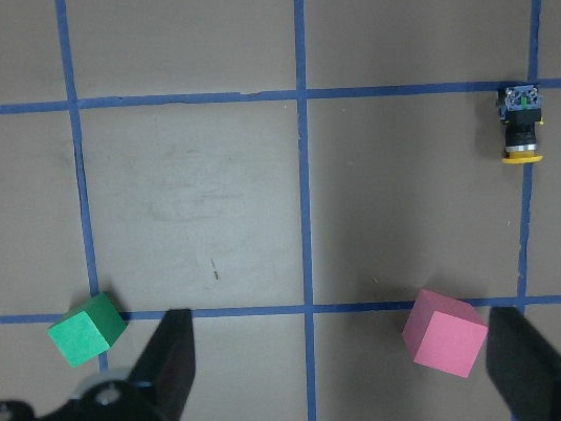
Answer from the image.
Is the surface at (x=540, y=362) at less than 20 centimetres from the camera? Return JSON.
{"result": true}

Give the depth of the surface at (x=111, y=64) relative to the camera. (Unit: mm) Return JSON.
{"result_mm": 505}

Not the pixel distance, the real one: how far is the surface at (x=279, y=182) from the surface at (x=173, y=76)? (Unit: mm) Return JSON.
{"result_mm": 154}

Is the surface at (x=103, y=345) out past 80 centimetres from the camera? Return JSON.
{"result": false}

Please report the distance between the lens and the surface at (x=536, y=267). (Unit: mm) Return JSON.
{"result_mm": 529}

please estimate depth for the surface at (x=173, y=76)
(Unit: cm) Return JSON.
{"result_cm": 50.4}

